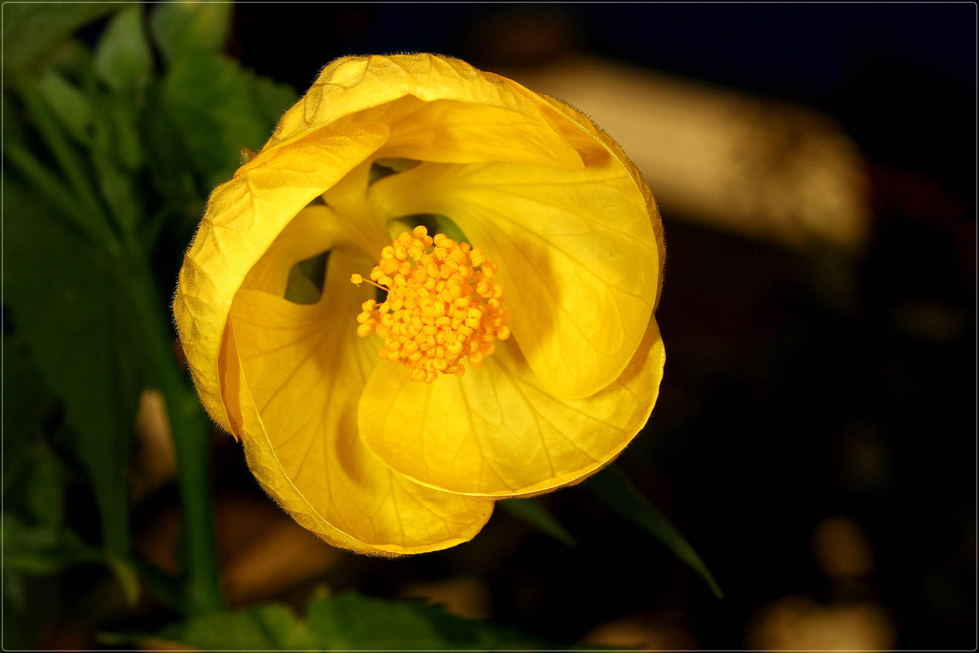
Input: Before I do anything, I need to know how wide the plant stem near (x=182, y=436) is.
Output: Approx. 0.004 m.
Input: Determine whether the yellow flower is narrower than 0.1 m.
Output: Yes.
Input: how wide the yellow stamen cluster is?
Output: Approx. 0.015 m.
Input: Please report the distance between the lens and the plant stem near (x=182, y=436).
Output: Approx. 0.142 m.
